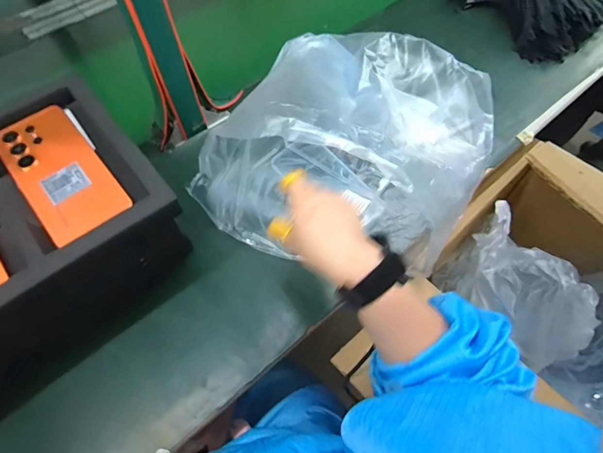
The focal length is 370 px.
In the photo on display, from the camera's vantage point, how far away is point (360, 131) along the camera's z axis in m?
0.460

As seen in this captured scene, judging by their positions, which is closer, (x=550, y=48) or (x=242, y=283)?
(x=242, y=283)

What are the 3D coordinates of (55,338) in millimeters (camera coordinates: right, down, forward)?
(-253, 115, 378)

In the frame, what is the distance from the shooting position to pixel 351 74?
57.6 centimetres

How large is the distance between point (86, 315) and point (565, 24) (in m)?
0.875

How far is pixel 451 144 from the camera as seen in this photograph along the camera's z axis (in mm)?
560

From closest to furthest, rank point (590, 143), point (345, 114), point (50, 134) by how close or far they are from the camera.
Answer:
point (50, 134), point (345, 114), point (590, 143)

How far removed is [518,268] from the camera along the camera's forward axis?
1.647 feet

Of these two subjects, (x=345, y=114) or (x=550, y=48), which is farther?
(x=550, y=48)

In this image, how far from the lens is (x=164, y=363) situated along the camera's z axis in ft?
1.489

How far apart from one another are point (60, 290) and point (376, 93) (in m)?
0.464

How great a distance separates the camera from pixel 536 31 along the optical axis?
67.4 cm

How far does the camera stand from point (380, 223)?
1.683 feet

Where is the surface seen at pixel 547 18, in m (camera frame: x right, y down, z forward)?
(0.449, -0.378, 0.668)

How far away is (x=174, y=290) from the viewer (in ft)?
1.531

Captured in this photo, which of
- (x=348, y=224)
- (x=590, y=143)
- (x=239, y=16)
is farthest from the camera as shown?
(x=590, y=143)

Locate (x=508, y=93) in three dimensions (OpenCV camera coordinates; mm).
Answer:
(361, -232, 641)

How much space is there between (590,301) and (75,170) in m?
0.616

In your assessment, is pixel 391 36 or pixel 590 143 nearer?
pixel 391 36

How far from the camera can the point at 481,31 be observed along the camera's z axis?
0.722m

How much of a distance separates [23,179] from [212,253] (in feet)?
0.725

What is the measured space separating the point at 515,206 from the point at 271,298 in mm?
582

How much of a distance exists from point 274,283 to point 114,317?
0.643 feet
